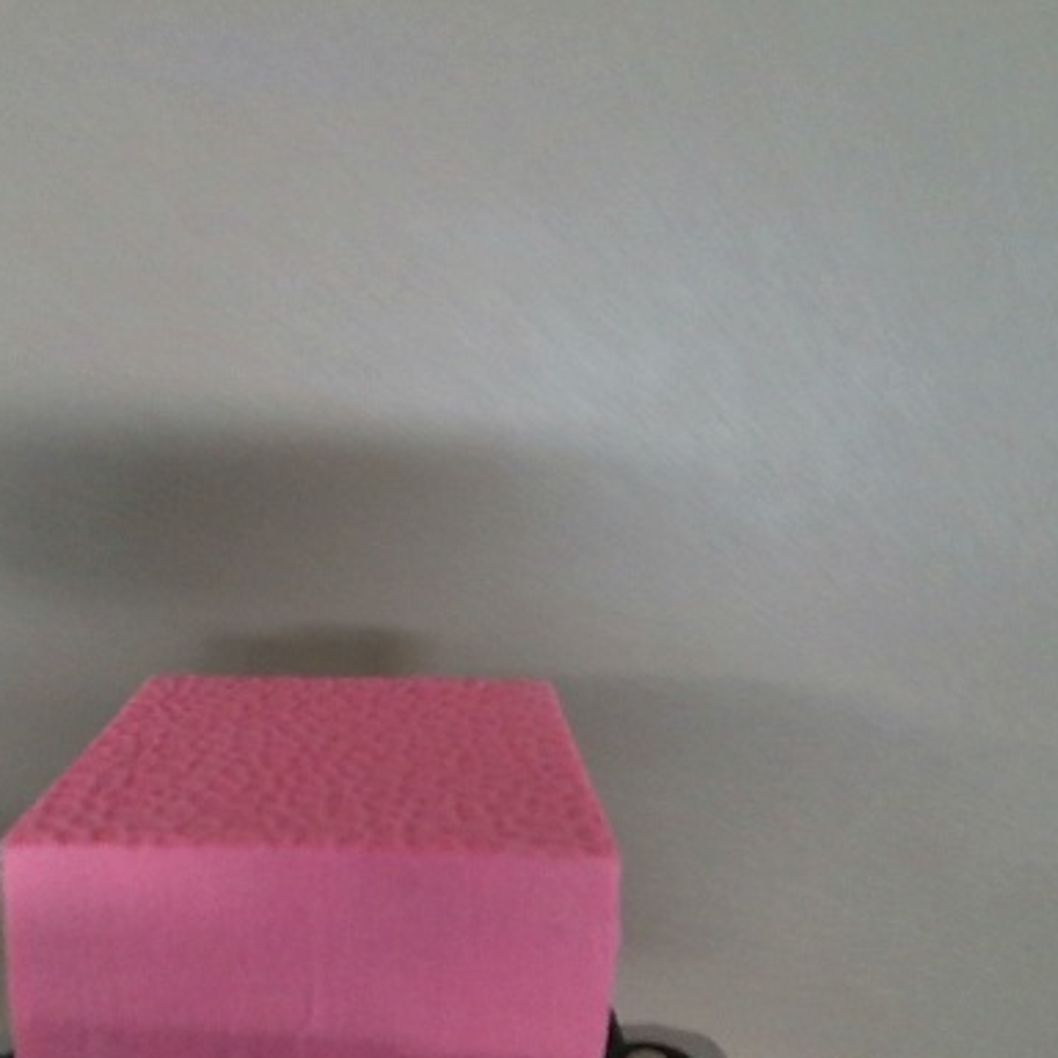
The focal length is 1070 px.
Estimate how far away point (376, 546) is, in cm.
20.9
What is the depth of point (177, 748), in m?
0.136
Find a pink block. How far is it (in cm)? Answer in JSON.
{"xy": [312, 905], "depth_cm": 10.8}
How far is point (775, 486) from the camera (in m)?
0.205
